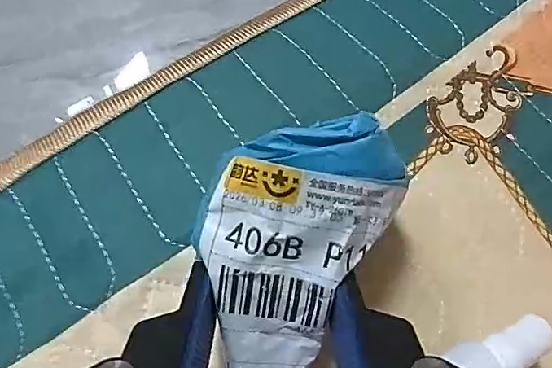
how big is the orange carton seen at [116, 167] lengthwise I don't see any orange carton in this image.
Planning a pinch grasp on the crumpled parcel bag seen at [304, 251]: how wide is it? I'd put it at 3.6 centimeters.
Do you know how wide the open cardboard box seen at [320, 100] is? I can't tell, because I don't see any open cardboard box.
